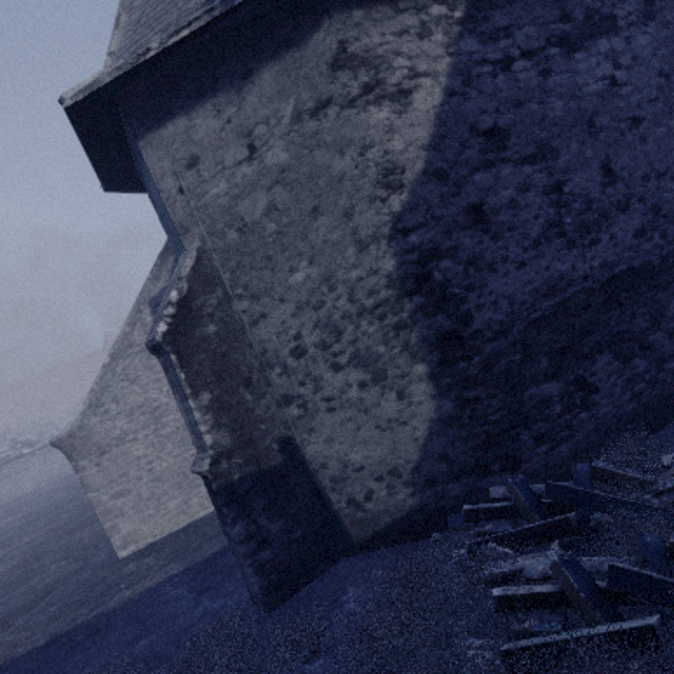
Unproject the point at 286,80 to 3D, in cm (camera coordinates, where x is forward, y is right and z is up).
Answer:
(721, -58, 317)

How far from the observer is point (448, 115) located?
280 inches

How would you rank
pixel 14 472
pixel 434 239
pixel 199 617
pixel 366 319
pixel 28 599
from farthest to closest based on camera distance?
1. pixel 14 472
2. pixel 28 599
3. pixel 199 617
4. pixel 366 319
5. pixel 434 239

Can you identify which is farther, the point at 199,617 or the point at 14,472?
the point at 14,472

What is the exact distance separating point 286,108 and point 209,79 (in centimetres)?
115

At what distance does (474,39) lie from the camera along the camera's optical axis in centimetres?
728

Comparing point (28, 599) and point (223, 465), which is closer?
point (223, 465)

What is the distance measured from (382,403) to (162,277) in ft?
30.3

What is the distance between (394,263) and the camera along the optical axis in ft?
23.3

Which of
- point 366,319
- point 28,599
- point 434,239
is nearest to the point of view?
point 434,239

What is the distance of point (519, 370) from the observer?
711 centimetres

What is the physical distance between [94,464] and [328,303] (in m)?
9.33

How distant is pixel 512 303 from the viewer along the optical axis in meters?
7.15

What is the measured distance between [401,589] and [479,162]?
5324 millimetres

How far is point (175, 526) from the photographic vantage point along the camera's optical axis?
1449cm

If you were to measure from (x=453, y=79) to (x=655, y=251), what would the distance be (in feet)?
12.7

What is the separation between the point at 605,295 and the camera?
7554mm

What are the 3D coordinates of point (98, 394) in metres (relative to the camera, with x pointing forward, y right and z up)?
(14.28, -5.69, -1.43)

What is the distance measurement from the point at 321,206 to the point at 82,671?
303 inches

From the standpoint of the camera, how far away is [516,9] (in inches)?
294

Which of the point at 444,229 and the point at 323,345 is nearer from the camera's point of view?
the point at 444,229

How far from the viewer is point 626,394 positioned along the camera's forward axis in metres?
7.57

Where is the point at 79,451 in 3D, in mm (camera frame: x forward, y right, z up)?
(14044, -6058, -2779)
